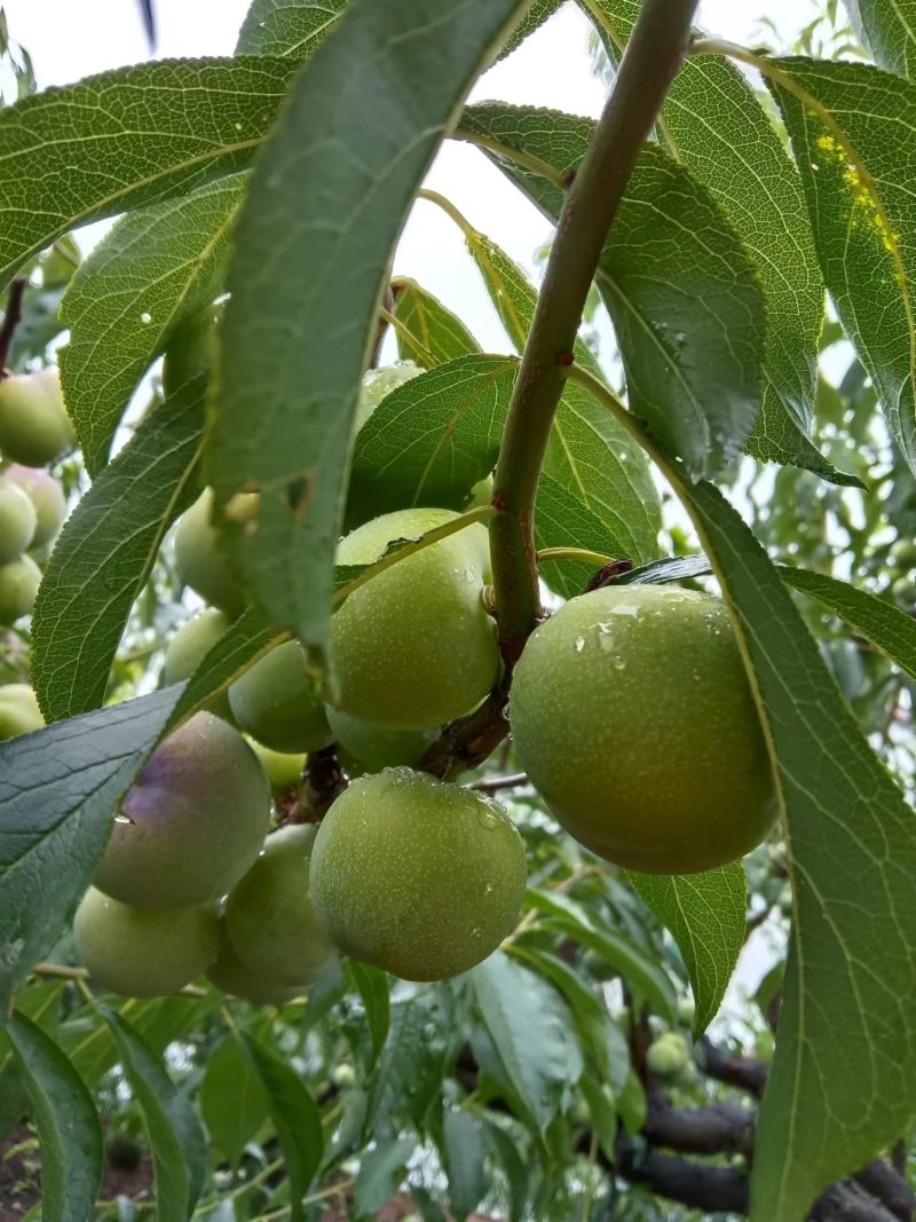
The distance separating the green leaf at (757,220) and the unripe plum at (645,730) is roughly 115 mm.
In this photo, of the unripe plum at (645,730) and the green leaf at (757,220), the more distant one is the green leaf.
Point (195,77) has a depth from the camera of 281 mm.
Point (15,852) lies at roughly 275 mm from the camera.
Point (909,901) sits 237 mm from the camera.
